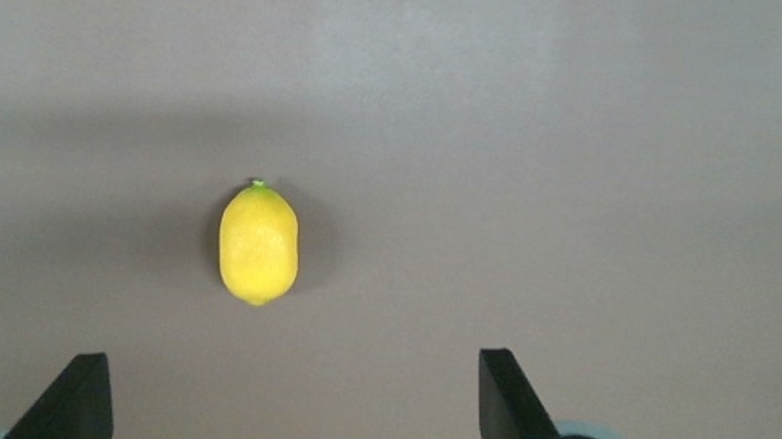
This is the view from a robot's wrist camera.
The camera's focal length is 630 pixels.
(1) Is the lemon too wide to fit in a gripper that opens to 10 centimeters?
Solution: Nope
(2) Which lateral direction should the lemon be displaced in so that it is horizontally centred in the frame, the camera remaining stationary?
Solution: Right
